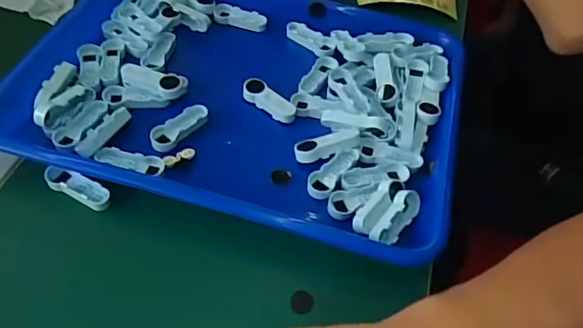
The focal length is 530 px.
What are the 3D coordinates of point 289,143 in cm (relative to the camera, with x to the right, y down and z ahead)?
(-0.2, -1.6, 40.6)

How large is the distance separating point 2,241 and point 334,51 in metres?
0.335

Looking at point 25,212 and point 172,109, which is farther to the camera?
point 25,212

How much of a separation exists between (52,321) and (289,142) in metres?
0.270

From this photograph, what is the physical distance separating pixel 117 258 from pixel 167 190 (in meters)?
0.171

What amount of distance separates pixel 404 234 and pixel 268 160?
11.2 centimetres

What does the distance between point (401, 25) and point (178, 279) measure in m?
0.302

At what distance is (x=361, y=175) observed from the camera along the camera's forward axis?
38.5 centimetres

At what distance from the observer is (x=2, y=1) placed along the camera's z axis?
0.482 m

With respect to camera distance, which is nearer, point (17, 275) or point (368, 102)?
point (368, 102)

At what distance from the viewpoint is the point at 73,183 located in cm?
36.2

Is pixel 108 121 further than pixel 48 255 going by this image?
No

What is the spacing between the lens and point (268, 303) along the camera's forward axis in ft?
1.542

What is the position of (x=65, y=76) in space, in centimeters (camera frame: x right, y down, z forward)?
(-16.9, -6.5, 39.9)

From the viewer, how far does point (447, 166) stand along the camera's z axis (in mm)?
396

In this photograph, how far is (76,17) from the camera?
0.465 m

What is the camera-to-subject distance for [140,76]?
0.410 m

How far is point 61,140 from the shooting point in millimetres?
384

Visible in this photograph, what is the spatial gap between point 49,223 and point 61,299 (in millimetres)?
68

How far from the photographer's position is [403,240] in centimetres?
35.5

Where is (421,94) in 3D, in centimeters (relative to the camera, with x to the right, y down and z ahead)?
(10.4, -5.5, 42.6)
